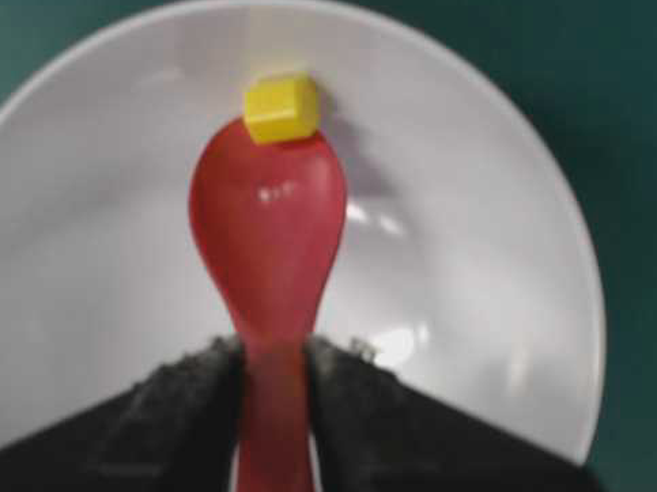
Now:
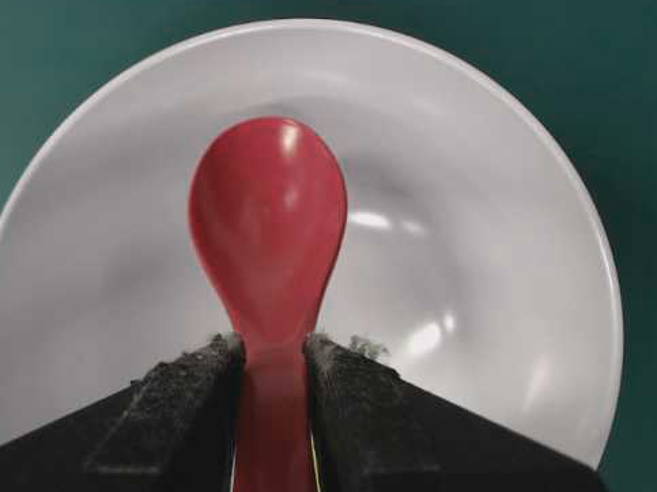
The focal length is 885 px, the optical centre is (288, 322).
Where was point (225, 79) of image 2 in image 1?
[197, 57]
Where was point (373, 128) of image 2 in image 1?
[359, 118]
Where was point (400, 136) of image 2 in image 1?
[388, 130]
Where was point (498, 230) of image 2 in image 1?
[486, 243]
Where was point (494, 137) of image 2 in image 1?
[491, 150]
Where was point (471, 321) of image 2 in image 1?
[449, 331]
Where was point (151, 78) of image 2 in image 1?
[114, 55]
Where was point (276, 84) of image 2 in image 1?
[255, 65]
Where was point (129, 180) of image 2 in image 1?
[89, 161]
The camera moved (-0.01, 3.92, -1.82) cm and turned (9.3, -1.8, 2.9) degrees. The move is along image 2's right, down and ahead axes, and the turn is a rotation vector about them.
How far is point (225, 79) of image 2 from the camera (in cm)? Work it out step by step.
In image 1: (197, 57)
Lens distortion: small
Corrected for the turn = (197, 57) rotated by (-9.3, 1.8, -2.9) degrees = (218, 212)
Parallax in y = 212 - 79 = 133 px
Pixels from centre = 212 - 322 = -110 px
Depth = (focal length × move down - pixels from centre × move ahead) / parallax = (885 × 3.92 - (-110) × (-1.82)) / 133 = (3469.2 - 200.2) / 133 = 3269 / 133 = 24.6 cm
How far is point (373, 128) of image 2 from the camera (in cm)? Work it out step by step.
In image 1: (359, 118)
Lens distortion: small
Corrected for the turn = (359, 118) rotated by (-9.3, 1.8, -2.9) degrees = (378, 261)
Parallax in y = 261 - 128 = 133 px
Pixels from centre = 261 - 322 = -61 px
Depth = (focal length × move down - pixels from centre × move ahead) / parallax = (885 × 3.92 - (-61) × (-1.82)) / 133 = (3469.2 - 111.02) / 133 = 3358.18 / 133 = 25.2 cm
